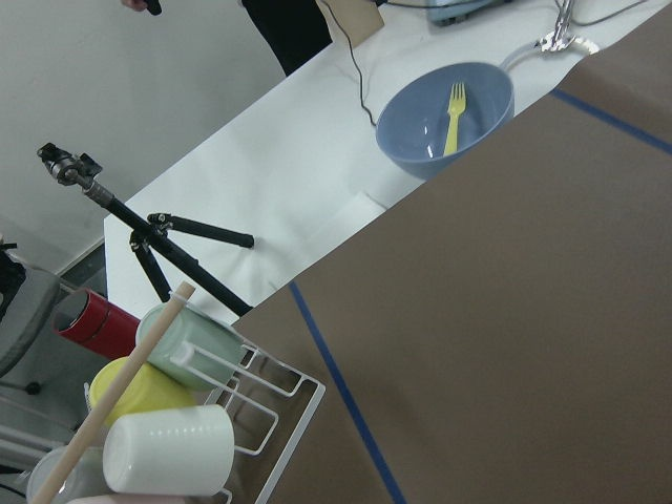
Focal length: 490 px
Between point 587,331 and point 300,41, how far is it (cm)?
120.9 cm
Between point 227,365 and point 337,231, how far is it (cm)?
38.1 cm
Between point 121,316 and point 95,486, how far is it (cm)?
26.3 cm
is point 121,316 further away than 80 cm from cam
no
Please tell me the depth of point 95,486 as seen from the camera. (in cm)
38.6 cm
How far away from the viewer does point 300,41 sit (cm)?
137.3 cm
What depth would a depth sensor at the camera report for point 574,112 (cm)?
54.9 cm
Determine whether point 337,231 is positioned at a distance of less than 60 cm from the camera.
no
